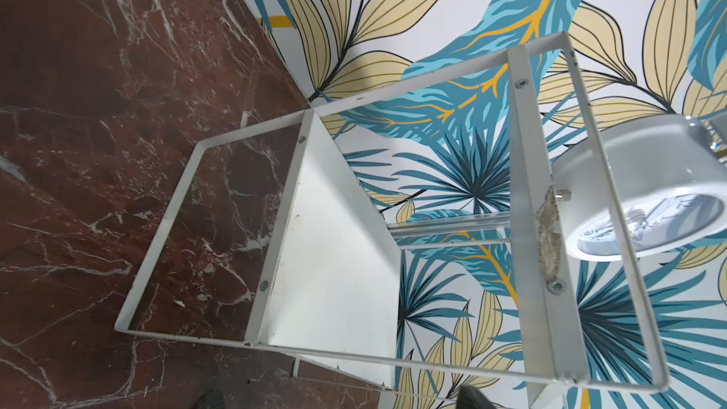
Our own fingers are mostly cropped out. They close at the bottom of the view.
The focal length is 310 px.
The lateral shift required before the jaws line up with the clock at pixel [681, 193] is 19.7 cm to the right.
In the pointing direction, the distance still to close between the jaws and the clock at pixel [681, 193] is 10.3 cm.
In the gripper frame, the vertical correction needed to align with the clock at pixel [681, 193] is 2.4 cm up.
